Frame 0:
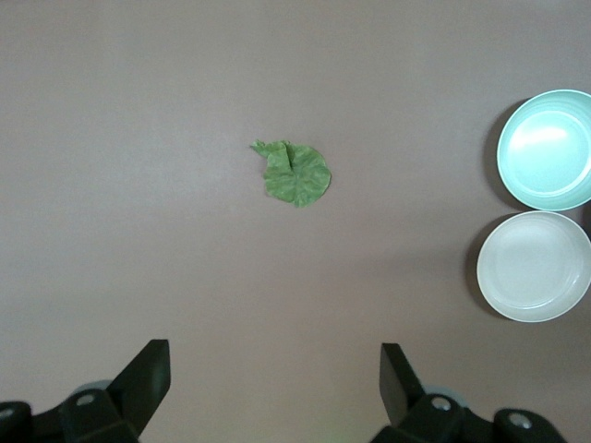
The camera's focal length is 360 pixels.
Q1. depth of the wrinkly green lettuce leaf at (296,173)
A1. About 62.7cm.

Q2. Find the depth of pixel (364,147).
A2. About 62.2cm.

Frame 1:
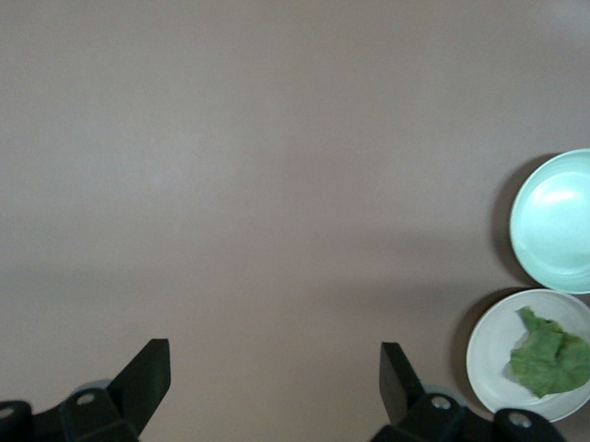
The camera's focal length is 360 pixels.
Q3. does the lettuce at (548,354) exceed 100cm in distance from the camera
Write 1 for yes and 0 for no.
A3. 0

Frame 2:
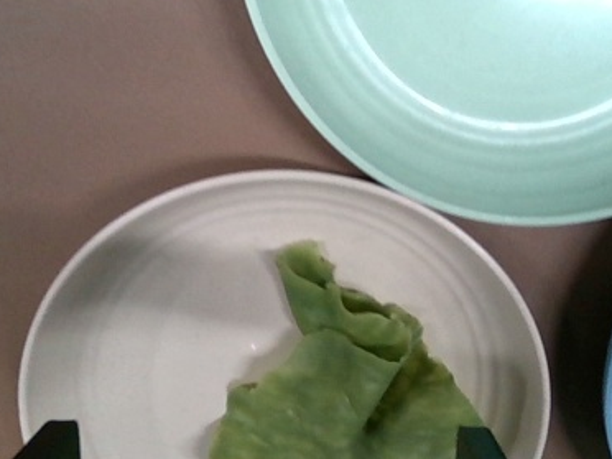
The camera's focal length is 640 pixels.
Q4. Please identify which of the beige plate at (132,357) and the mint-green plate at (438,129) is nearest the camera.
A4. The mint-green plate is the nearer one.

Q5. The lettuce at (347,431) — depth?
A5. The camera is 24.0cm from the lettuce at (347,431).

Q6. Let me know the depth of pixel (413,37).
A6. Roughly 20.9cm from the viewpoint.

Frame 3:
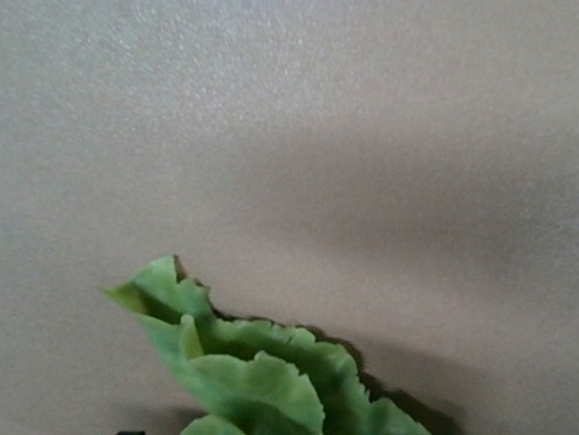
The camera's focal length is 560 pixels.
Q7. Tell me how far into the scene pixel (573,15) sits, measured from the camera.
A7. Pixel (573,15) sits about 12.8cm away.

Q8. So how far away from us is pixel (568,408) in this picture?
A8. Depth: 14.2cm.

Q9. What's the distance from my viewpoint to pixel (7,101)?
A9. Around 15.4cm.

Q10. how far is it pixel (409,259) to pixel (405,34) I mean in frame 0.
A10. Just about 38.5cm.

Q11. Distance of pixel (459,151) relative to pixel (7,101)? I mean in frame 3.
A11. I'd say 11.6cm.

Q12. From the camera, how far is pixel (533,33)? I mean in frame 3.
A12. I'd estimate 13.0cm.

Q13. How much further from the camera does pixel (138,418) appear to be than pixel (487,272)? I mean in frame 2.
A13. Estimated 3.8cm.

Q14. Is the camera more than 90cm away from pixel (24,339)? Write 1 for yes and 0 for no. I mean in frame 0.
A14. 0

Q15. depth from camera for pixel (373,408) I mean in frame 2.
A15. It's 24.0cm away.

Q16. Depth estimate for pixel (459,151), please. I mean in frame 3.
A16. Close to 13.7cm.

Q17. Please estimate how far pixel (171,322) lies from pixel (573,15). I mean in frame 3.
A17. Best guess: 12.8cm.

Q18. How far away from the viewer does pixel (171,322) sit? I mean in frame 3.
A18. Its depth is about 15.5cm.

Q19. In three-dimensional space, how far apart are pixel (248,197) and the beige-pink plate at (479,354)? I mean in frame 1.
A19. It's about 39.9cm.

